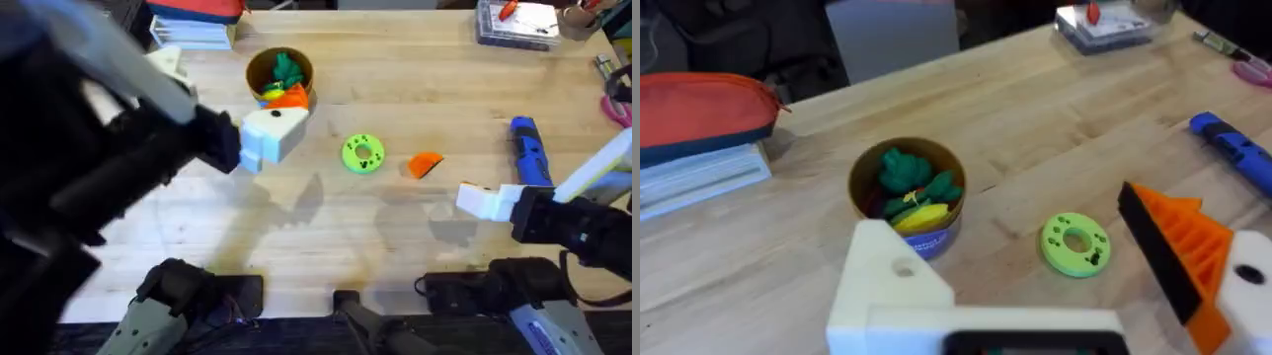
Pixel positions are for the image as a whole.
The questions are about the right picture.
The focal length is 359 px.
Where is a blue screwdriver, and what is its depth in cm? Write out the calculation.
Pixel: (1234, 147)
Endpoints: (1229, 161), (1249, 139)
Size in the image = √((1249 − 1229)² + (161 − 139)²) = 30 px
True size ≈ 4.6 cm
Depth = focal length × true size / size in the image = 359 × 4.6 / 30 = 55.0 cm
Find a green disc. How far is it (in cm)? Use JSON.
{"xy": [1075, 242], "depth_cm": 48.7}
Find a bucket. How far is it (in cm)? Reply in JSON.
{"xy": [908, 198], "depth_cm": 41.9}
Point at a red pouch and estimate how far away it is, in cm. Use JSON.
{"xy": [699, 113], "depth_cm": 45.1}
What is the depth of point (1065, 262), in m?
0.452
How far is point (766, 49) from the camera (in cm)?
128.0
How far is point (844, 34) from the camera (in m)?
1.454
